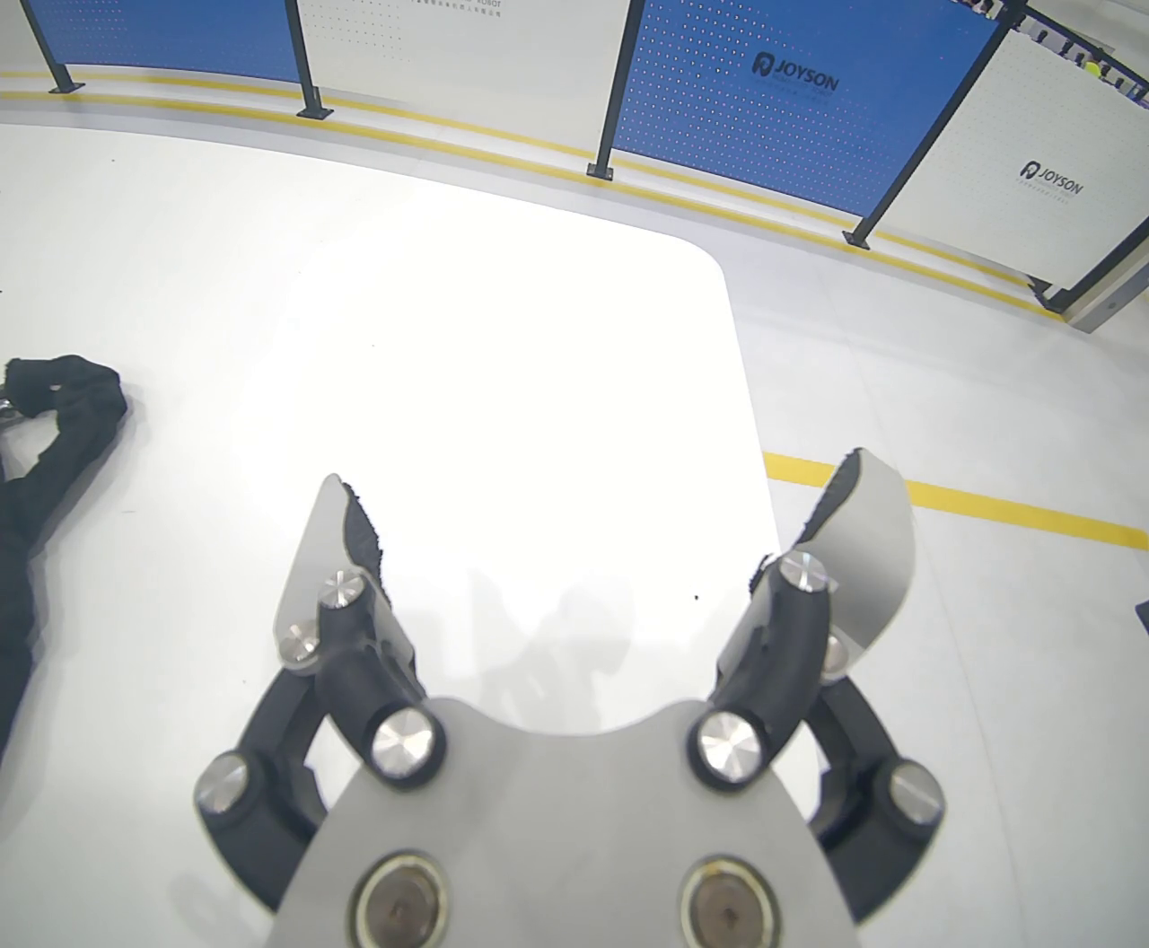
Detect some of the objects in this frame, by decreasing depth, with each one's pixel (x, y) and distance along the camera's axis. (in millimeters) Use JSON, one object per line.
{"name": "blue barrier panel", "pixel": [826, 102], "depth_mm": 1893}
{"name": "white barrier panel", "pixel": [540, 69], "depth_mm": 1893}

